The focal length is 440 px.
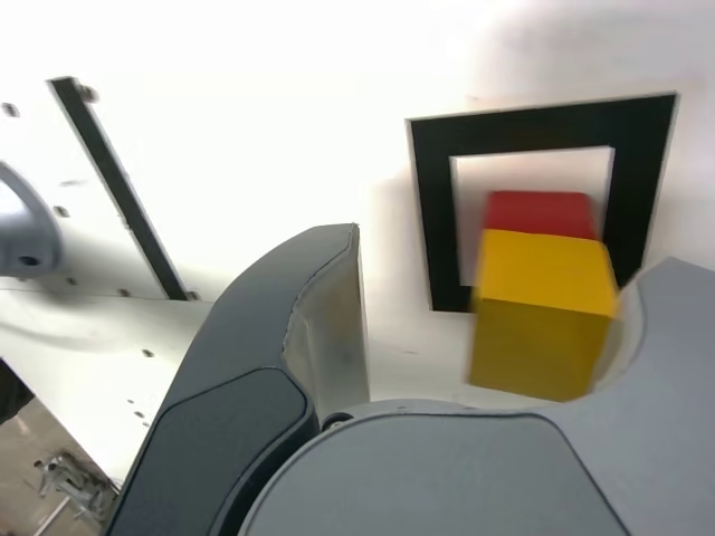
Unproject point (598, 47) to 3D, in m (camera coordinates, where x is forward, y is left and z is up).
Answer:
(0.151, -0.085, 0.077)

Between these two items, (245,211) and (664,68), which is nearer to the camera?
(664,68)

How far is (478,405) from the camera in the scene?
0.918 ft

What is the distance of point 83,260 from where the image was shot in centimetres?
31.6

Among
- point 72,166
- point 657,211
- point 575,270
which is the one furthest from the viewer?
point 72,166

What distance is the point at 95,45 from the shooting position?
8.28 inches

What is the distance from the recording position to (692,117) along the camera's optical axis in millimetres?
155

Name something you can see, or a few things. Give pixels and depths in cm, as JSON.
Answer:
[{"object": "red cube", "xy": [536, 211], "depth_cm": 17.2}, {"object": "yellow cube", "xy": [541, 324], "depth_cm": 12.9}]

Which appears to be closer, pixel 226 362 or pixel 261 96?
pixel 226 362

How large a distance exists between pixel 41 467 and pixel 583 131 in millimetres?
3609

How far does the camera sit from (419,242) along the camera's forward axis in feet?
0.724

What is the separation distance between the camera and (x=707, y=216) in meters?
0.172

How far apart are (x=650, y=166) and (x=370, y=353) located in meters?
0.181

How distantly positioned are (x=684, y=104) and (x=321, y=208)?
15.5 cm

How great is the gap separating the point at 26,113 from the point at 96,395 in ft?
1.002

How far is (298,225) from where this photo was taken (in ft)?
0.777

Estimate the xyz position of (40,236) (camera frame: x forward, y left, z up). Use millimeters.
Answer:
(297, 216, 22)

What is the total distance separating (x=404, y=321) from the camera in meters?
0.255
